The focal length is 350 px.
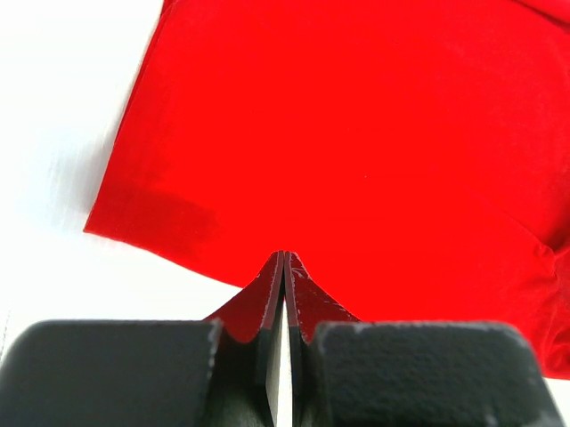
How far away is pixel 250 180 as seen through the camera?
0.207 metres

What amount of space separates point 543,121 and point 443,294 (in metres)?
0.169

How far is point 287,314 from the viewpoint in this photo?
0.083m

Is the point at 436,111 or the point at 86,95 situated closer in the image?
the point at 86,95

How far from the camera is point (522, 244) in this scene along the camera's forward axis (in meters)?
0.308

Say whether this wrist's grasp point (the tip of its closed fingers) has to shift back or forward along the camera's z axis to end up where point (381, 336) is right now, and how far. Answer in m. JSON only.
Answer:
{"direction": "back", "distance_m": 0.118}

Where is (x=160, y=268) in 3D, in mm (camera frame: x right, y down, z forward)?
(-71, 28, 196)

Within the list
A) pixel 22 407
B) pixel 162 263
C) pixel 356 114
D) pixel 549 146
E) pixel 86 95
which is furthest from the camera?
pixel 549 146

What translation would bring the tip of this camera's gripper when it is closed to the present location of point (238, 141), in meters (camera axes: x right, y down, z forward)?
(-0.026, -0.061, 0.050)

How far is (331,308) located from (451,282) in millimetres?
235

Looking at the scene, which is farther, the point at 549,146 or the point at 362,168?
the point at 549,146

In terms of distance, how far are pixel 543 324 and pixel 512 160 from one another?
0.175 metres

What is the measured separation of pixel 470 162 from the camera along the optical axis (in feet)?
0.879

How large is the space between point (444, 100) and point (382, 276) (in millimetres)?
134

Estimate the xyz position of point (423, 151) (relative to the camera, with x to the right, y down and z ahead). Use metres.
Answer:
(0.098, -0.048, 0.250)

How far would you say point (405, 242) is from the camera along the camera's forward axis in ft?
0.847

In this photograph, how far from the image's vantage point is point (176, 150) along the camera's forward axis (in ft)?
0.618

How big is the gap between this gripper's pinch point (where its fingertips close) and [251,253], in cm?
6.8

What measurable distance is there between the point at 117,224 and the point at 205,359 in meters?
0.174

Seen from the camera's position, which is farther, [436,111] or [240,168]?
[436,111]

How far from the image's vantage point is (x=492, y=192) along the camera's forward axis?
283 mm

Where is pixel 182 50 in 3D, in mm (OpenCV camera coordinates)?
(-55, -88, 181)

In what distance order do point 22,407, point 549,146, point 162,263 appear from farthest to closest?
point 549,146
point 162,263
point 22,407

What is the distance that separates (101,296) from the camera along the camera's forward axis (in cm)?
18.7

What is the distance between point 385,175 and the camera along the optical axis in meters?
0.241

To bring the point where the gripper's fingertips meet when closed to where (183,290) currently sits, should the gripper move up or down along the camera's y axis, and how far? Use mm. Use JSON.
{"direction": "down", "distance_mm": 24}

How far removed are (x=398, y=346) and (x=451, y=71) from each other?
0.267 m
